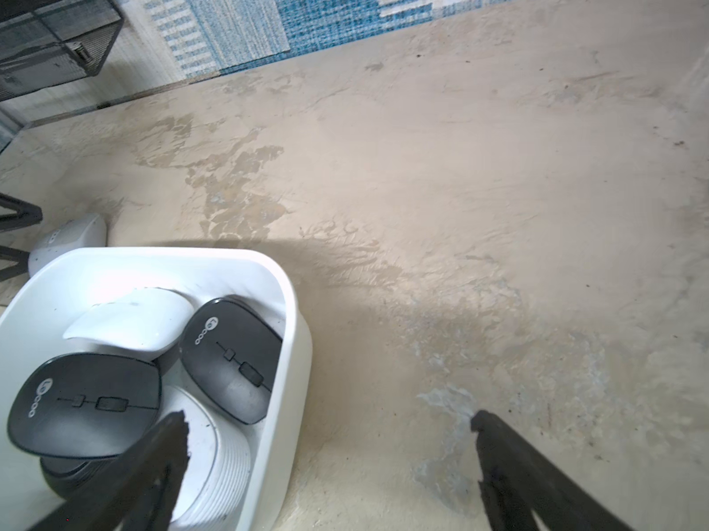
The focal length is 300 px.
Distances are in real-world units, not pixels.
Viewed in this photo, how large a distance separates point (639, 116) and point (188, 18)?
0.567 meters

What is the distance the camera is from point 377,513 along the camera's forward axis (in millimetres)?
167

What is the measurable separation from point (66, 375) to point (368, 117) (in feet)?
1.095

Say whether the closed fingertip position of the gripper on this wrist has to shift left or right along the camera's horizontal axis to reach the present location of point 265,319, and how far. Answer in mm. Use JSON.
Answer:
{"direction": "left", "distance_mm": 64}

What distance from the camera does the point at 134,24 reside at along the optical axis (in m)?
0.442

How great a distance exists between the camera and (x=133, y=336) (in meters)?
0.207

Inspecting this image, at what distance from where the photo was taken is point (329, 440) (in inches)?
7.42

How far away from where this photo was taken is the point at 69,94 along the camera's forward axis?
0.540m

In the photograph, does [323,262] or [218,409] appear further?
[323,262]

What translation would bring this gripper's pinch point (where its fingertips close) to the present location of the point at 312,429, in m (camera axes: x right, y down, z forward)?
(-0.021, 0.049, 0.098)

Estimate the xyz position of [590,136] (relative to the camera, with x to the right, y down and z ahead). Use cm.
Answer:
(18.8, -9.7, 25.6)

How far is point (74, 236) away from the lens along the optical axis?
0.295 metres

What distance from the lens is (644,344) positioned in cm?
18.2

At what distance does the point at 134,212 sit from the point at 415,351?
36.2 centimetres

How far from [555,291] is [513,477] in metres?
0.156

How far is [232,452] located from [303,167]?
0.248 metres

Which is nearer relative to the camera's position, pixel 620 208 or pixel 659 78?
pixel 620 208

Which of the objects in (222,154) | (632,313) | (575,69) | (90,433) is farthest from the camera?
(222,154)

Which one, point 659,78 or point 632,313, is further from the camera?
point 659,78

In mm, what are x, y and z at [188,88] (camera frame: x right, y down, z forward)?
(-277, -276, 473)

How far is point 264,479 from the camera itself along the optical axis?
0.128 m

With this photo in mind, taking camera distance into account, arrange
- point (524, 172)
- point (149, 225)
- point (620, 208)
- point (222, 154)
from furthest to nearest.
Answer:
point (222, 154)
point (149, 225)
point (524, 172)
point (620, 208)

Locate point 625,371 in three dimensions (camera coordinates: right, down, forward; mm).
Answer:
(148, 54, 178)

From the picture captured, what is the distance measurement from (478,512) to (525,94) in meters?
0.315

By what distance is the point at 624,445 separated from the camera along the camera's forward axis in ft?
0.535

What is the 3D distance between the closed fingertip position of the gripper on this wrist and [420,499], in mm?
108

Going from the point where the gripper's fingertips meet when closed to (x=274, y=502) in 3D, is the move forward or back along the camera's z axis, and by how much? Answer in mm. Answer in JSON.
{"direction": "forward", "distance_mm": 59}
